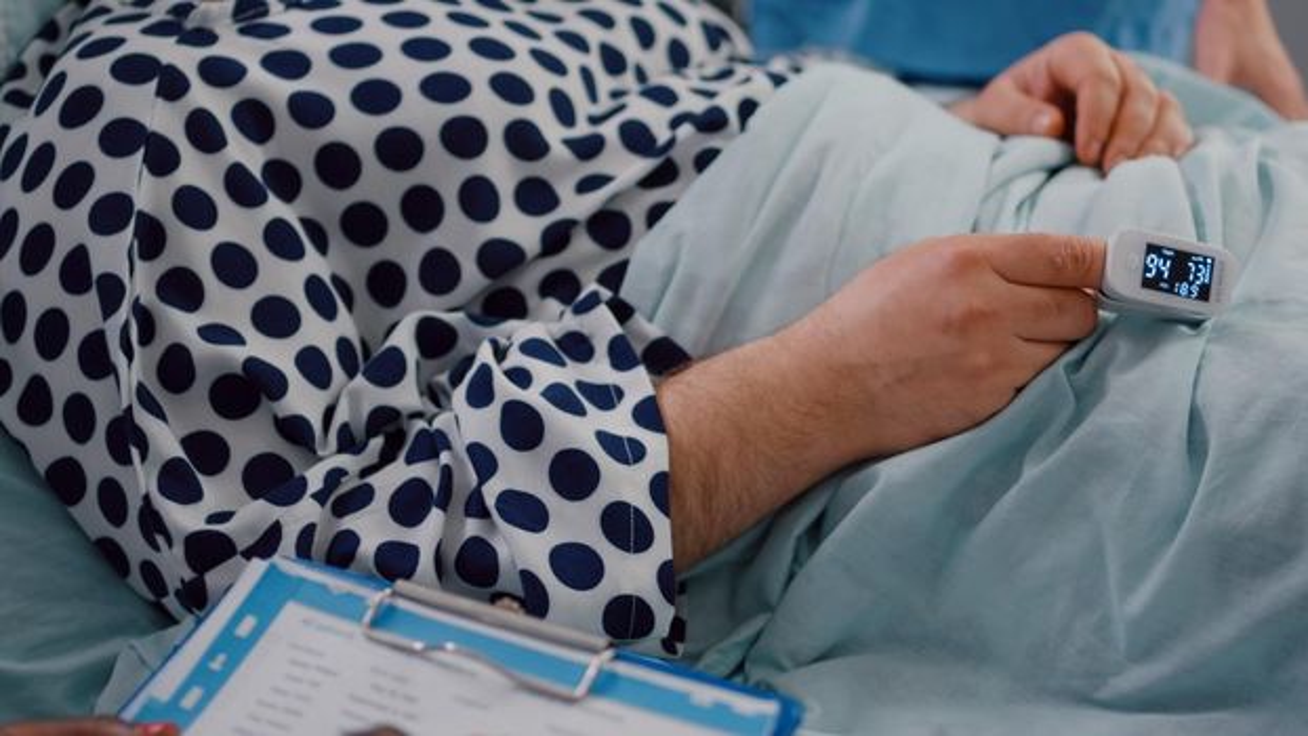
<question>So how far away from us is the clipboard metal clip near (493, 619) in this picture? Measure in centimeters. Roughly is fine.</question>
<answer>84 centimeters</answer>
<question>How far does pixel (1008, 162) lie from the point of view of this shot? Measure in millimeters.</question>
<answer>1112 millimeters</answer>
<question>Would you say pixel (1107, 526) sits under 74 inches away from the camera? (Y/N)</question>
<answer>Y</answer>
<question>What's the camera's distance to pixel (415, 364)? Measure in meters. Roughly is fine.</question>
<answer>1.04 meters</answer>
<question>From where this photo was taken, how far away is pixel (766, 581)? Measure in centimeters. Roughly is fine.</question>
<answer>100 centimeters</answer>
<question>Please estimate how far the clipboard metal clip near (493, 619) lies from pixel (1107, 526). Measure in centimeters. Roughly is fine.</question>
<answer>30 centimeters</answer>
